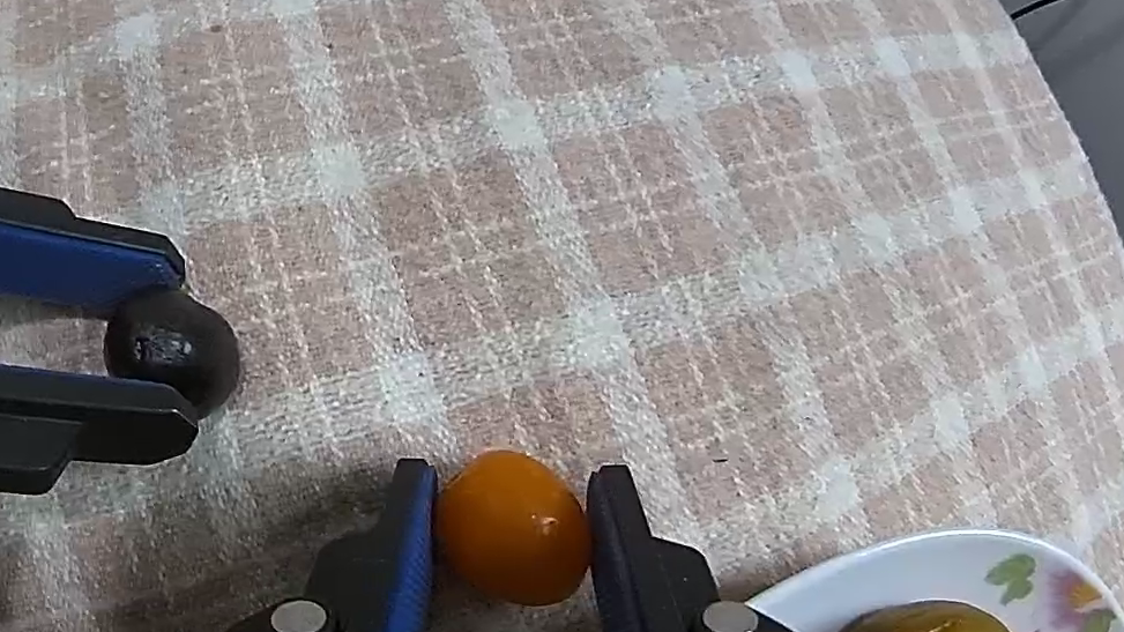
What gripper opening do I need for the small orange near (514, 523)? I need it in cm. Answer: 2.8
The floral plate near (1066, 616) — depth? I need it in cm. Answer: 10.7
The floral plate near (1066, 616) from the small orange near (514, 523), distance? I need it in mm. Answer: 124
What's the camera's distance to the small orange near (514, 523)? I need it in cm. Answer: 10.9
